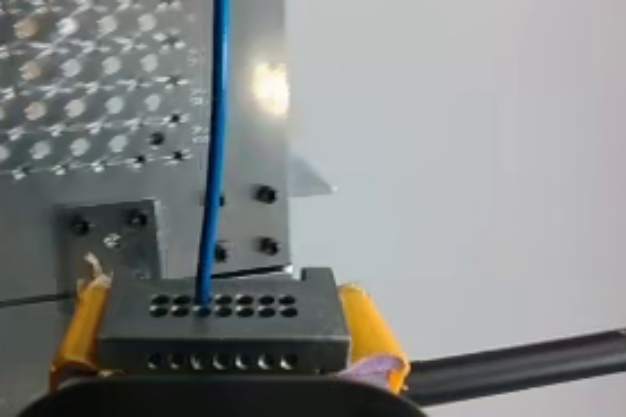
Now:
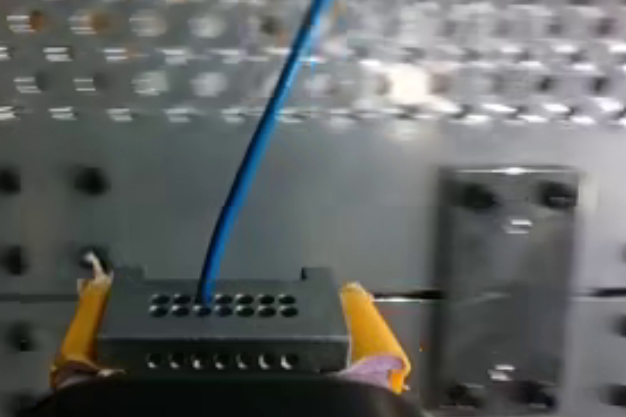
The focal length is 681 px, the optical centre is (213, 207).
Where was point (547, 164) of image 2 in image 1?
[130, 196]
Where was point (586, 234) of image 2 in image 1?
[169, 241]
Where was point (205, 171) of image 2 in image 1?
out of view
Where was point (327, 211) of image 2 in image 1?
out of view
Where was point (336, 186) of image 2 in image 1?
out of view
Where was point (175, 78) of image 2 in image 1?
out of view
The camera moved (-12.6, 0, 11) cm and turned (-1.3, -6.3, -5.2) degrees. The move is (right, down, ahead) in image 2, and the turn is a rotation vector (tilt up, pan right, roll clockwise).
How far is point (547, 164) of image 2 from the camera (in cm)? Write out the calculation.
In image 1: (130, 196)
Lens distortion: small
Corrected for the turn = (130, 196) rotated by (1.3, 6.3, 5.2) degrees = (207, 177)
Shift in x = 207 − 547 = -340 px
Pixels from centre = 207 − 213 = -6 px
Depth = (focal length × move right − pixels from centre × move ahead) / shift = (681 × (-12.6) − (-6) × 11) / (-340) = (-8580.6 − (-66)) / (-340) = -8514.6 / (-340) = 25.0 cm
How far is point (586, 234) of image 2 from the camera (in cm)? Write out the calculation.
In image 1: (169, 241)
Lens distortion: small
Corrected for the turn = (169, 241) rotated by (1.3, 6.3, 5.2) degrees = (242, 225)
Shift in x = 242 − 586 = -344 px
Pixels from centre = 242 − 213 = 29 px
Depth = (focal length × move right − pixels from centre × move ahead) / shift = (681 × (-12.6) − 29 × 11) / (-344) = (-8580.6 − 319) / (-344) = -8899.6 / (-344) = 25.9 cm
